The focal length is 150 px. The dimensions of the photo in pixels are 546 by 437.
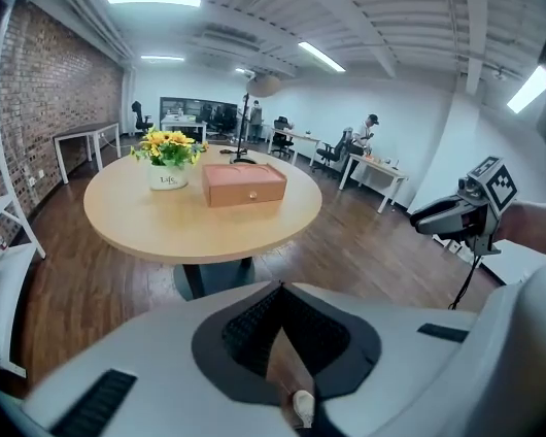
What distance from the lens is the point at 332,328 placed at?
0.061 metres

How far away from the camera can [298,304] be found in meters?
0.089

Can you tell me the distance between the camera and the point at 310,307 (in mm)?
77

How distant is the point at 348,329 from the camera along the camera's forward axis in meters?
0.052

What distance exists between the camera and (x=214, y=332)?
0.053 metres

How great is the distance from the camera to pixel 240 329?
0.068m

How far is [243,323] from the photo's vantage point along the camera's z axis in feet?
0.230

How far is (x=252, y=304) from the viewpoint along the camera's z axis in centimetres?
7.7
